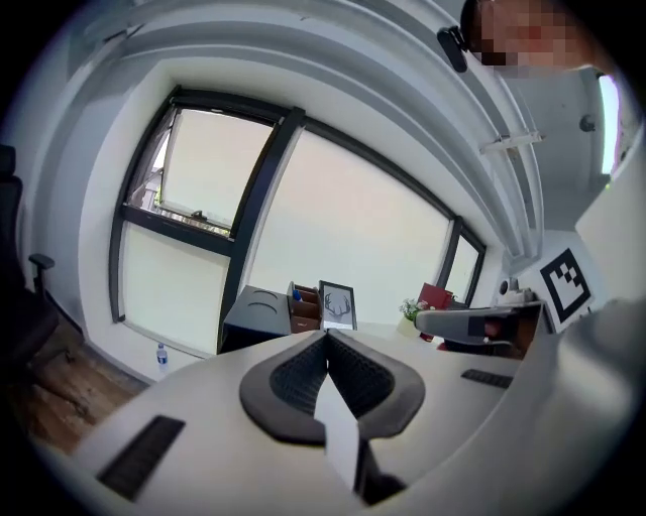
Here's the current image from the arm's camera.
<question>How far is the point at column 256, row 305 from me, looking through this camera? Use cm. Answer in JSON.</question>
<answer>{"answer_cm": 38.4}</answer>
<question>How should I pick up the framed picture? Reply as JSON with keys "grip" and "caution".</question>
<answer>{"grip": "Hold the frame firmly by its side edges and lift it straight up", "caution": "Avoid pressing on the front and don't knock the items beside it"}</answer>
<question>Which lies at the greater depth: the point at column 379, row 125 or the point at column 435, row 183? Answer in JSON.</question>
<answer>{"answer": "point at column 435, row 183"}</answer>
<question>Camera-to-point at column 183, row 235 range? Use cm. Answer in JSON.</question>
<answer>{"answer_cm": 62.8}</answer>
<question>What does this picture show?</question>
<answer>A fisheye view of an office with a white desk, a dark gripper in the foreground and large windows with the blinds down.</answer>
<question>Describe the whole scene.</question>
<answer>This is a wide, tilted view of a bright office with white walls and dark-framed windows covered by pale blinds. A white desk holds keyboards, a framed antler picture, a brown organizer and a potted plant, with a dark gripper in front. A black office chair stands on a wooden floor at the left, and a person's blurred face is at the top right.</answer>
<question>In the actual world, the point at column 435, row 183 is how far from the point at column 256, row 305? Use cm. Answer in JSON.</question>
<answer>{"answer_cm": 134.3}</answer>
